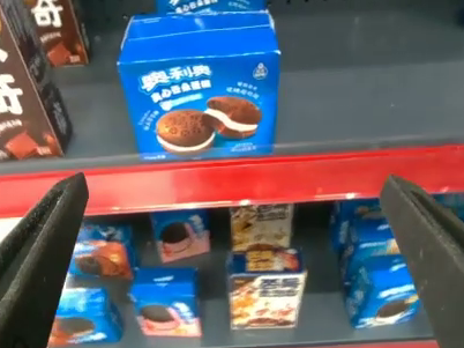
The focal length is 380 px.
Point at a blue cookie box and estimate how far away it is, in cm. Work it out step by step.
Position in the image: (216, 49)
Opposite edges: (123, 89), (278, 83)
Span in pixels = √((278 − 123)² + (89 − 83)²) = 155 px
Actual span ≈ 11.2 cm
Depth = focal length × actual span ÷ span in pixels = 380 × 11.2 ÷ 155 = 27.5 cm
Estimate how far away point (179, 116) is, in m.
0.292
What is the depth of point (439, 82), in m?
0.371
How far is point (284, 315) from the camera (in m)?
0.602
